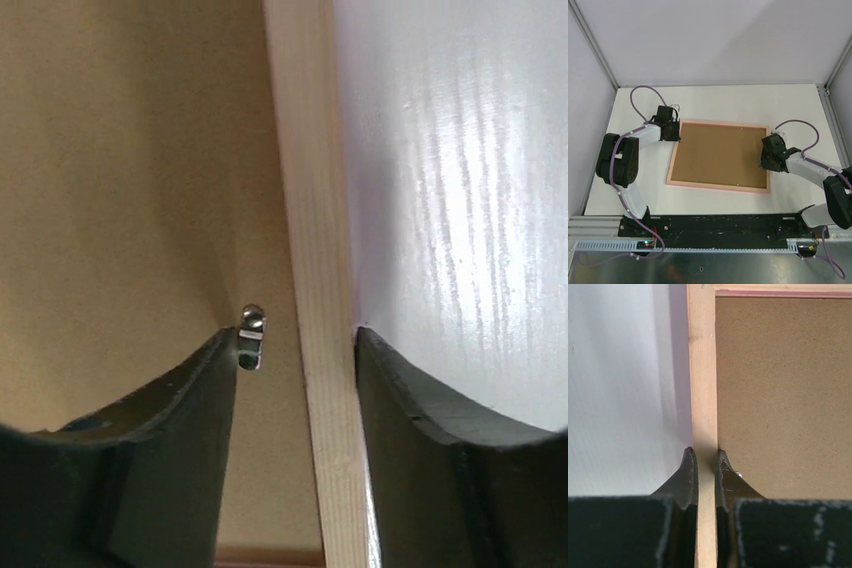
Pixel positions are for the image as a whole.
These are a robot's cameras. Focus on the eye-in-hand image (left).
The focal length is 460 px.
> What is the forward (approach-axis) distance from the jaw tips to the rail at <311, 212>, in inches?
roughly 0.7 inches
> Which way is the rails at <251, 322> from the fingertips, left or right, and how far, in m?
left by 0.015 metres
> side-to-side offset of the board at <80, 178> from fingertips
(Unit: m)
left by 0.068 metres
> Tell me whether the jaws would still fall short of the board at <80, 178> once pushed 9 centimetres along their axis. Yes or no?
no
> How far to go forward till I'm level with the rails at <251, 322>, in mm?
roughly 9 millimetres
